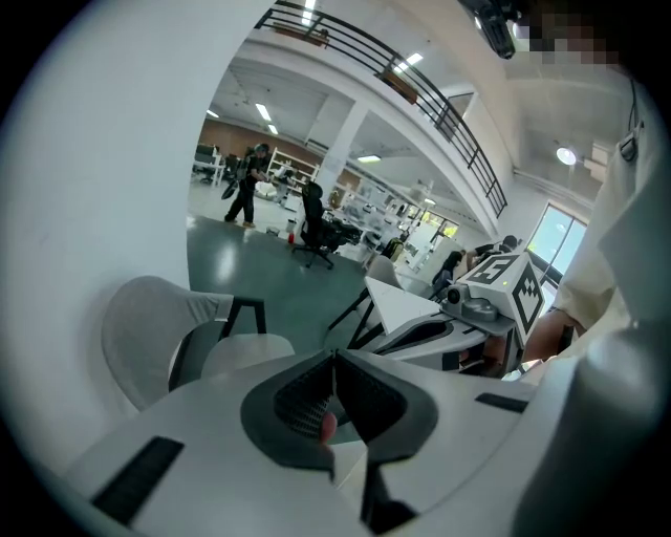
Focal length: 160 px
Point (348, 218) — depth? 2.51 m.
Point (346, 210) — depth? 2.59 m.
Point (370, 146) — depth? 3.29 m.
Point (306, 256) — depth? 2.34 m.
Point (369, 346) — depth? 1.41 m.
